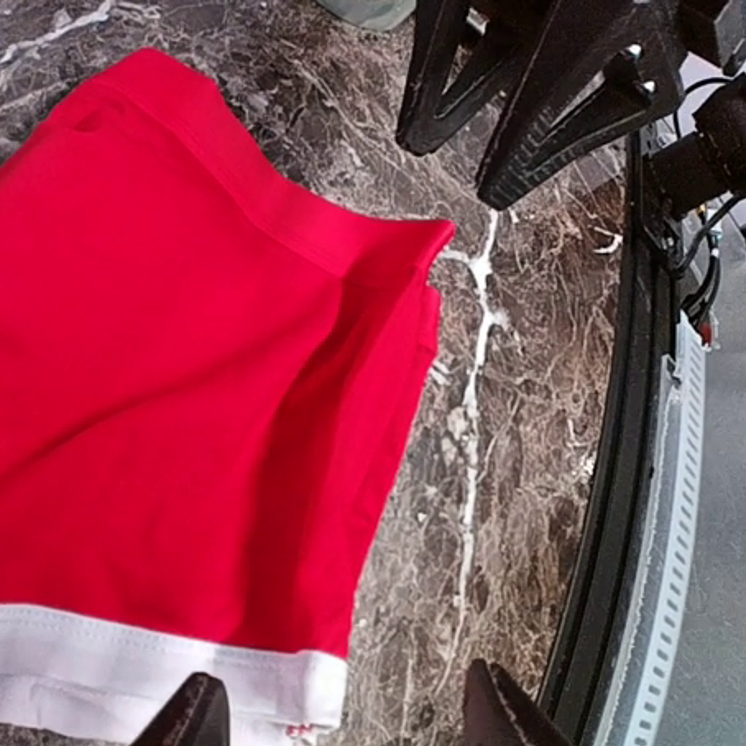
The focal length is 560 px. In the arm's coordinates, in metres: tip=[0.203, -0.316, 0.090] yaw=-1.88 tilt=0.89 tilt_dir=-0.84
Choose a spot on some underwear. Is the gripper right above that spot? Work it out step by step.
Underwear: at (120, 409)
Spot straight below the gripper: (218, 649)
Offset right in the image ≈ -0.032 m
Offset up in the image ≈ 0.066 m
Image right, in the arm's axes = (cos(yaw), sin(yaw)) = (cos(-1.88), sin(-1.88)) = (-0.304, -0.953)
Image up, in the arm's axes = (-sin(yaw), cos(yaw)) = (0.953, -0.304)
Move = offset right × image right + offset up × image up = -0.032 × (-0.304, -0.953) + 0.066 × (0.953, -0.304) = (0.073, 0.010) m
Target = tip + move = (0.203, -0.316) + (0.073, 0.010) = (0.276, -0.306) m
Distance to move = √(0.073² + 0.010²) = 0.074 m
Lined up (within 0.02 m)? 0.074 ≥ 0.02, so no
